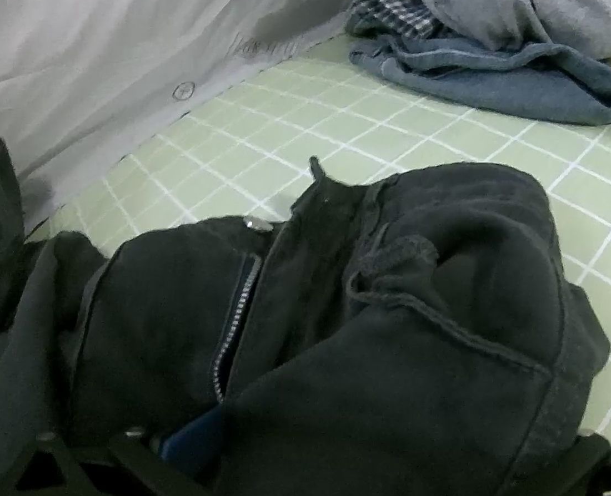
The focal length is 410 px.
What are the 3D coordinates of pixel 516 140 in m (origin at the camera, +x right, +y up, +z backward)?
(0.139, 0.078, -0.250)

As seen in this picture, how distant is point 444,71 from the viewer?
30.3 centimetres

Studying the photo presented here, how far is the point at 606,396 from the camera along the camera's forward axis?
12.5cm

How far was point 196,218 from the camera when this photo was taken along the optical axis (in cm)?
28.8

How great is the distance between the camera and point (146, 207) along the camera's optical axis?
32.5 centimetres

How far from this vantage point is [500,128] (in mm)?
262

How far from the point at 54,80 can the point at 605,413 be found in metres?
0.50

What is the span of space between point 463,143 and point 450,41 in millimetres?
101

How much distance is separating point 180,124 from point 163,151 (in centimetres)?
5.6

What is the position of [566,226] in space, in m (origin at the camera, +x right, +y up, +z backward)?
(0.137, 0.016, -0.189)

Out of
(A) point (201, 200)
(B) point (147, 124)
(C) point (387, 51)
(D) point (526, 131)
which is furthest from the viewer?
(B) point (147, 124)

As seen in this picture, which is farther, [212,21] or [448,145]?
[212,21]

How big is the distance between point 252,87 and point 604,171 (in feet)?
1.17

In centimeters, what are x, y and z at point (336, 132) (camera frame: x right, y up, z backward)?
(2.2, 8.9, -31.1)

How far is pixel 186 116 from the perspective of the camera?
0.43m

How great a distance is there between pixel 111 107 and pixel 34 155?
0.322ft

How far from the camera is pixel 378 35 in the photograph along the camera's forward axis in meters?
0.42

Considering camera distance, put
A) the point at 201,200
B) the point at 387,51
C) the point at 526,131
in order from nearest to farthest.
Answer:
the point at 526,131 < the point at 201,200 < the point at 387,51

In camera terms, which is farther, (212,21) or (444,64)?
(212,21)

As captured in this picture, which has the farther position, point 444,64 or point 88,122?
point 88,122

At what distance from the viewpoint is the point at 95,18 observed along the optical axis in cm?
33.5

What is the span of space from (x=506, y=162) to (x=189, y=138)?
29.0 cm

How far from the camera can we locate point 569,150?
0.754 feet
